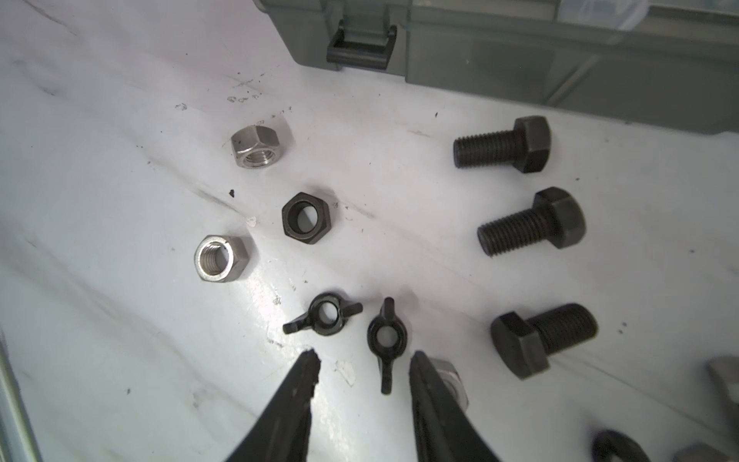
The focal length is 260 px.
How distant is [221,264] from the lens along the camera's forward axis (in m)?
0.14

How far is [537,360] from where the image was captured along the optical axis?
0.350 ft

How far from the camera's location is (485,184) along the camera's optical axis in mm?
140

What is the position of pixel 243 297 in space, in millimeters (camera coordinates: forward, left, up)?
(148, 67, -42)

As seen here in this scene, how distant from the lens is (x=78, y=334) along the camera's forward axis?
158 mm

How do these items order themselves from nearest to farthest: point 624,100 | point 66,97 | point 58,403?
point 624,100 → point 58,403 → point 66,97

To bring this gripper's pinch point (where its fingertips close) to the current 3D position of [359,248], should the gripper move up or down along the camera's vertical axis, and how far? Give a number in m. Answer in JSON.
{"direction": "up", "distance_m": 0.035}

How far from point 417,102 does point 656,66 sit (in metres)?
0.10

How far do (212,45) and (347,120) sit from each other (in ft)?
0.35

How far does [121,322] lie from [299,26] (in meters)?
0.19

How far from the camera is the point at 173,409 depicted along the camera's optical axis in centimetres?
14.6

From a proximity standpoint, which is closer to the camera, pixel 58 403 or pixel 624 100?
pixel 624 100

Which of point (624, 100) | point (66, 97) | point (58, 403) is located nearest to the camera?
point (624, 100)

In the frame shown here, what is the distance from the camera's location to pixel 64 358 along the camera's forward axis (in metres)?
0.16

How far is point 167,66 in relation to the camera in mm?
174

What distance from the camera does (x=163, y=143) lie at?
16.7 centimetres

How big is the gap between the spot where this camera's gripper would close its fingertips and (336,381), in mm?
54

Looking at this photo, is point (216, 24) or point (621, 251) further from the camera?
point (216, 24)

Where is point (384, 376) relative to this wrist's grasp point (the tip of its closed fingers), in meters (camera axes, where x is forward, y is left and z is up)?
(0.033, -0.013, -0.023)

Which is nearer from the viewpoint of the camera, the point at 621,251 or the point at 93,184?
the point at 621,251

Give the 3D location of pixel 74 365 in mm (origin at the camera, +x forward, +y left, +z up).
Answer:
(156, 172, -83)

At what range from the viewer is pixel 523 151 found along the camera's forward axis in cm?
12.3

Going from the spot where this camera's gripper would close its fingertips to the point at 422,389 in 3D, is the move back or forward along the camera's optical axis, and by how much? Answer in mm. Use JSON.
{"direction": "back", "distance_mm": 17}

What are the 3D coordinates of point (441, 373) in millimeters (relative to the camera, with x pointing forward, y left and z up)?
(123, -39, -69)

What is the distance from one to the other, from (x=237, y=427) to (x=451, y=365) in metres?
0.12

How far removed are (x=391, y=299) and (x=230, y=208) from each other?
0.11 metres

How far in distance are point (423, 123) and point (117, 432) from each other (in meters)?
0.24
